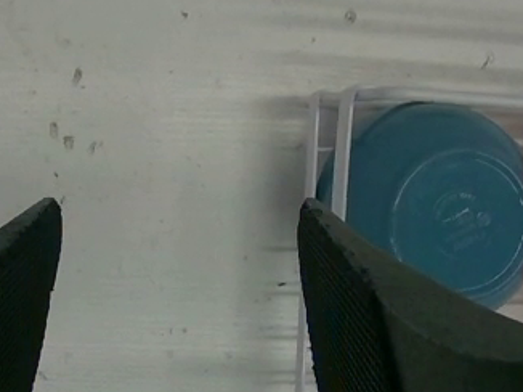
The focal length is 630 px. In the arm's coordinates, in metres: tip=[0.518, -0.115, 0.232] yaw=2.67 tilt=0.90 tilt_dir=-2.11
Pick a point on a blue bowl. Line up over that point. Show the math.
Blue bowl: pixel (445, 193)
Going straight down, the gripper lands at: (158, 201)
Gap right in the picture: about 0.129 m
Gap up in the picture: about 0.006 m
Picture right, in the arm's axes = (cos(yaw), sin(yaw)) = (cos(2.67), sin(2.67)) = (-0.891, 0.454)
Picture up, in the arm's axes = (-sin(yaw), cos(yaw)) = (-0.454, -0.891)
Move = gap right * picture right + gap up * picture up = 0.129 * (-0.891, 0.454) + 0.006 * (-0.454, -0.891) = (-0.118, 0.053) m
New position = tip + move = (0.518, -0.115) + (-0.118, 0.053) = (0.400, -0.062) m
Distance to move = sqrt((-0.118)^2 + 0.053^2) = 0.129 m
Lined up already (within 0.02 m)? 0.129 >= 0.02, so no
